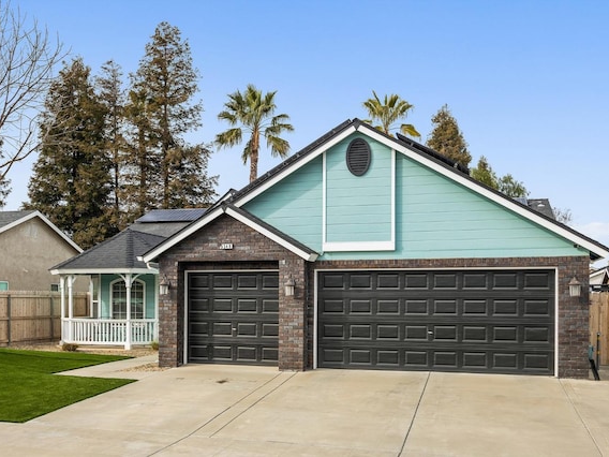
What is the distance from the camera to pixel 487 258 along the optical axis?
46.3 feet

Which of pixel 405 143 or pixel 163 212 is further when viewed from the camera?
pixel 163 212

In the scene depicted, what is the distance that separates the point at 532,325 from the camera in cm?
1388

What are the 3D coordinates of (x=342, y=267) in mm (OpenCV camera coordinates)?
(911, 937, 14993)

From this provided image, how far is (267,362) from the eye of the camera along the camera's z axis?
600 inches

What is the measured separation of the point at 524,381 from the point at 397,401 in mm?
3471

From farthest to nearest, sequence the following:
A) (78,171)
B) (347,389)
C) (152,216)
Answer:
(78,171), (152,216), (347,389)

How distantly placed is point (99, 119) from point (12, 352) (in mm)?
27840

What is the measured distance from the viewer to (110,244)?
2296 centimetres

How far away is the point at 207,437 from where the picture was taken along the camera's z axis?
9371 millimetres

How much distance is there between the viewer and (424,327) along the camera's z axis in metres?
14.5

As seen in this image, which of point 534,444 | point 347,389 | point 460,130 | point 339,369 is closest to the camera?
point 534,444

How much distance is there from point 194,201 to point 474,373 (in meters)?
30.4

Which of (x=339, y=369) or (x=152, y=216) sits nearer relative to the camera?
(x=339, y=369)

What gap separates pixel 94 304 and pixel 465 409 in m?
17.1

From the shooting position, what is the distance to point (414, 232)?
14601 mm

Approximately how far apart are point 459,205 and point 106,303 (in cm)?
1425

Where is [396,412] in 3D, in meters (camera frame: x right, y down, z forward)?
(1.56, 3.13, 10.68)

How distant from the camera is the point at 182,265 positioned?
15857 mm

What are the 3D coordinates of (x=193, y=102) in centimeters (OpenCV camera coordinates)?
(-756, -858, 4256)

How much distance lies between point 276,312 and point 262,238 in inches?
72.3

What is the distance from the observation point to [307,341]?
14.8m

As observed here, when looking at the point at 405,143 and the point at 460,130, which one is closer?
the point at 405,143
